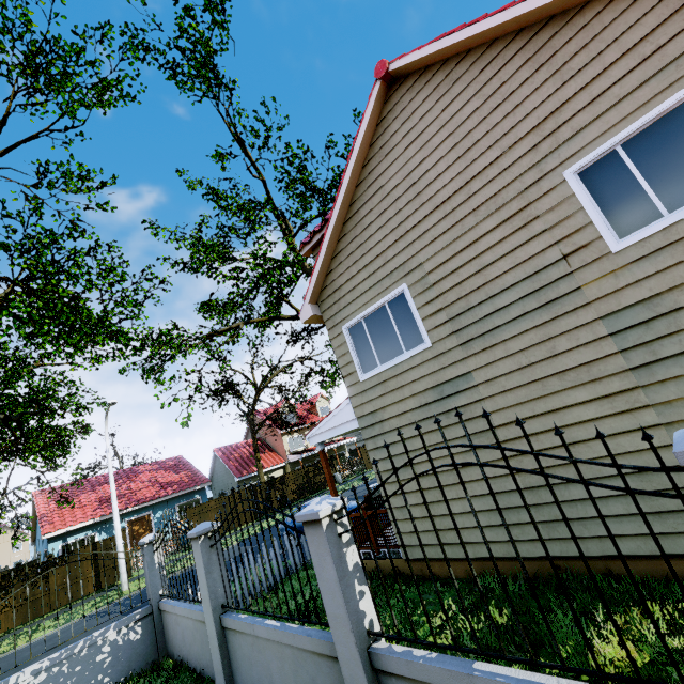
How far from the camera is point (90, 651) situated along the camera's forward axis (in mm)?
6676

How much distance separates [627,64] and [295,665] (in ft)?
28.3

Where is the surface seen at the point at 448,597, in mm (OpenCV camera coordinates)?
(1738, 4184, 5590)

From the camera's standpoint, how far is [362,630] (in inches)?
131

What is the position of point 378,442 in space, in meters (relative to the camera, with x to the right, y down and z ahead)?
(0.81, 2.21, 7.47)

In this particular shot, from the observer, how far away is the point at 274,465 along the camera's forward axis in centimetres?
3300

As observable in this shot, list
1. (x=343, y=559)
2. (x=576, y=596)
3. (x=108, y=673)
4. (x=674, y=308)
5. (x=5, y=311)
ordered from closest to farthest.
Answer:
(x=343, y=559) < (x=674, y=308) < (x=576, y=596) < (x=108, y=673) < (x=5, y=311)

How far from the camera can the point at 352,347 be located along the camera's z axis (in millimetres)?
7980

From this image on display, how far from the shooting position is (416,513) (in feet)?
22.4

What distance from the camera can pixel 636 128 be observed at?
14.5 feet

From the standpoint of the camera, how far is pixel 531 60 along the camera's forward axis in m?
5.23

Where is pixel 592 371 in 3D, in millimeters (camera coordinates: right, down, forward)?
(3501, 411, 4777)

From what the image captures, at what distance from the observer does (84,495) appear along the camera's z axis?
82.7 ft

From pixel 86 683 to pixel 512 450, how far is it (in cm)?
926

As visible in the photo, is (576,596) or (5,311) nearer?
(576,596)

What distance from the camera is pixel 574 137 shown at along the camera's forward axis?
488cm

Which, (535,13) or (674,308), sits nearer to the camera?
(674,308)

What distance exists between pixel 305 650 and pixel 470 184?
280 inches

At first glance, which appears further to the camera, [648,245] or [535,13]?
[535,13]

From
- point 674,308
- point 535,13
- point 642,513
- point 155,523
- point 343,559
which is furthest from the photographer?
point 155,523

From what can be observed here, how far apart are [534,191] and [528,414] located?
11.3 ft

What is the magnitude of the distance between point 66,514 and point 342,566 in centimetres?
2815

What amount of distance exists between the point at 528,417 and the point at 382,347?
10.1ft
